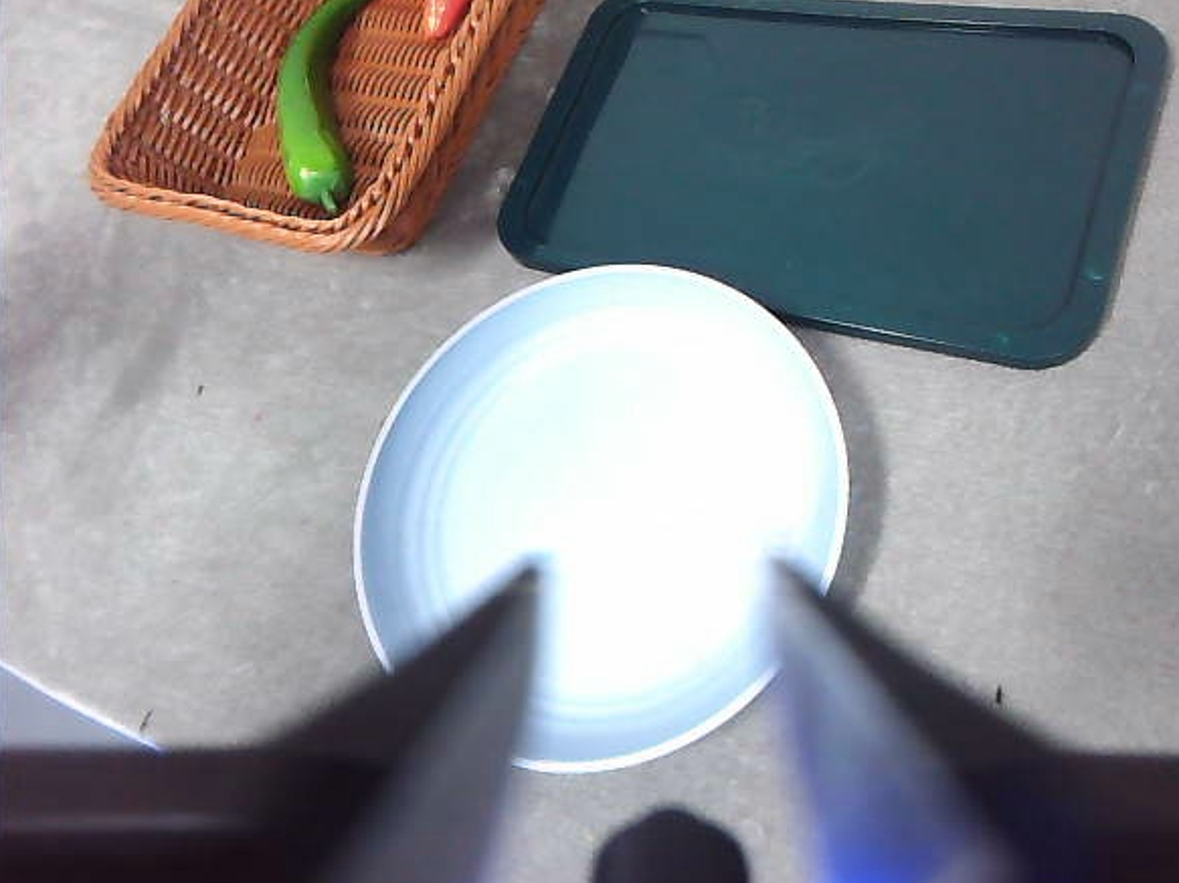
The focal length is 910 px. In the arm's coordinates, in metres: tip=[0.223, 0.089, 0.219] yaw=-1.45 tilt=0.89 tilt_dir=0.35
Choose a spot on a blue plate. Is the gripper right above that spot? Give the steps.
Blue plate: at (601, 502)
Where the gripper would land: (812, 754)
Error right in the image ≈ -0.079 m
Error up in the image ≈ 0.097 m
Image right, in the arm's axes = (cos(yaw), sin(yaw)) = (cos(-1.45), sin(-1.45)) = (0.121, -0.993)
Image up, in the arm's axes = (-sin(yaw), cos(yaw)) = (0.993, 0.121)
Move = error right * image right + error up * image up = -0.079 * (0.121, -0.993) + 0.097 * (0.993, 0.121) = (0.087, 0.090) m
Target = tip + move = (0.223, 0.089) + (0.087, 0.090) = (0.310, 0.179) m
Distance to move = sqrt(0.087^2 + 0.090^2) = 0.125 m
Lined up (within 0.02 m)? 0.125 >= 0.02, so no
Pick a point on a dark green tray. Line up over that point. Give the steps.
Dark green tray: at (844, 158)
Where the gripper would land: (812, 754)
Error right in the image ≈ 0.032 m
Error up in the image ≈ 0.240 m
Image right, in the arm's axes = (cos(yaw), sin(yaw)) = (cos(-1.45), sin(-1.45)) = (0.121, -0.993)
Image up, in the arm's axes = (-sin(yaw), cos(yaw)) = (0.993, 0.121)
Move = error right * image right + error up * image up = 0.032 * (0.121, -0.993) + 0.240 * (0.993, 0.121) = (0.242, -0.003) m
Target = tip + move = (0.223, 0.089) + (0.242, -0.003) = (0.465, 0.086) m
Distance to move = sqrt(0.242^2 + (-0.003)^2) = 0.242 m
Lined up already (within 0.02 m)? 0.242 >= 0.02, so no
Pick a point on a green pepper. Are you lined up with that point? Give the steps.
Green pepper: at (306, 108)
Where the gripper would land: (812, 754)
Error right in the image ≈ -0.225 m
Error up in the image ≈ 0.299 m
Image right, in the arm's axes = (cos(yaw), sin(yaw)) = (cos(-1.45), sin(-1.45)) = (0.121, -0.993)
Image up, in the arm's axes = (-sin(yaw), cos(yaw)) = (0.993, 0.121)
Move = error right * image right + error up * image up = -0.225 * (0.121, -0.993) + 0.299 * (0.993, 0.121) = (0.270, 0.260) m
Target = tip + move = (0.223, 0.089) + (0.270, 0.260) = (0.493, 0.349) m
Distance to move = sqrt(0.270^2 + 0.260^2) = 0.375 m
Lined up (within 0.02 m)? 0.375 >= 0.02, so no
